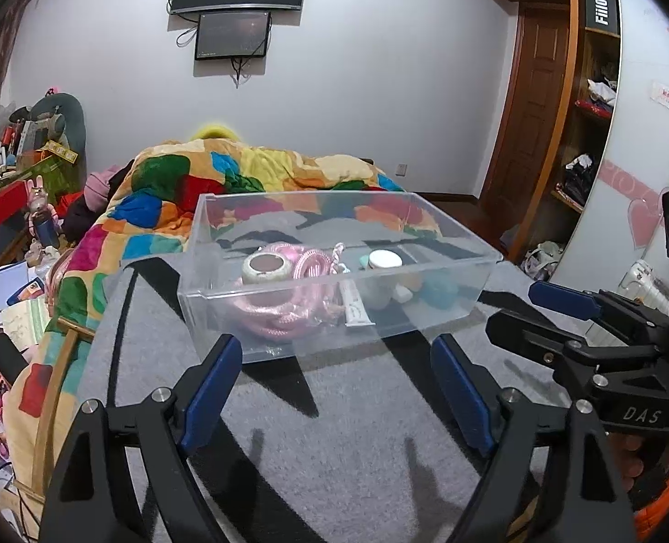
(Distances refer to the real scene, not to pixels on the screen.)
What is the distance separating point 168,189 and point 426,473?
711 mm

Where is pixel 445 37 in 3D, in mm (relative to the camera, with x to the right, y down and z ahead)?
(795, -1671, 1351)

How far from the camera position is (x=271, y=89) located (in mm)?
1346

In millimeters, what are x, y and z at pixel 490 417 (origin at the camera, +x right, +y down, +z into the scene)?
(43, 41, 62)

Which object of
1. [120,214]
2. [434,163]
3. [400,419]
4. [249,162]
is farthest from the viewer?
[434,163]

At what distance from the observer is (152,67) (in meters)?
0.99

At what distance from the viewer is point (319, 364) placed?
0.20 meters

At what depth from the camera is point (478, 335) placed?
237 mm

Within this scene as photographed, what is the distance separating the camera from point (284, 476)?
0.413 ft

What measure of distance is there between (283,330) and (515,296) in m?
0.27

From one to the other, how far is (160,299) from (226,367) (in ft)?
0.60

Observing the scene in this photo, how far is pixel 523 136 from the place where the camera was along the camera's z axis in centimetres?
165.8

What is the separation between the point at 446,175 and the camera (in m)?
2.15

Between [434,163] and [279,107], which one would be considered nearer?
[279,107]

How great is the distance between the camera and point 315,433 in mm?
153

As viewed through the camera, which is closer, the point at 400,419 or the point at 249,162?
the point at 400,419

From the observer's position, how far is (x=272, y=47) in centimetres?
117.5

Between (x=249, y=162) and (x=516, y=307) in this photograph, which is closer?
(x=516, y=307)

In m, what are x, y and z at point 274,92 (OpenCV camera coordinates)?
(-0.352, -1.044, 1.366)

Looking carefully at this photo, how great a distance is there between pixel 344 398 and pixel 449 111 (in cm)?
224.4

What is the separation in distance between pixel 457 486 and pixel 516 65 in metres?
2.67

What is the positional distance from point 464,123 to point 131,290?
94.55 inches

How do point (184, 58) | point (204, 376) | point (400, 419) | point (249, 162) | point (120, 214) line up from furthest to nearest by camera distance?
point (184, 58)
point (249, 162)
point (120, 214)
point (400, 419)
point (204, 376)
